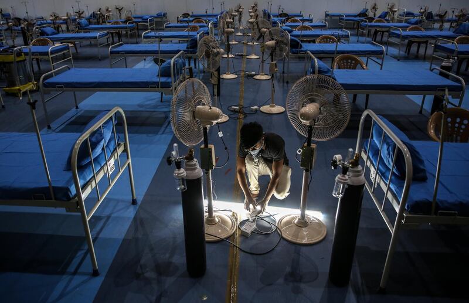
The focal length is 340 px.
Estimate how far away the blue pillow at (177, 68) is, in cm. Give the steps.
Edge pixels: (159, 69), (185, 66)
True span ≈ 40.1 cm
Span in the image = √((185 - 159)² + (69 - 66)²) = 26 px
Distance from the camera = focal length · true span / span in the image = 340 · 40.1 / 26 = 524.4 cm
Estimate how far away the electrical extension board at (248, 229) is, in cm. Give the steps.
Edge pixels: (252, 221), (243, 235)
True span ≈ 14.3 cm
Span in the image = √((252 - 243)² + (235 - 221)²) = 17 px
Distance from the camera = focal length · true span / span in the image = 340 · 14.3 / 17 = 286.0 cm
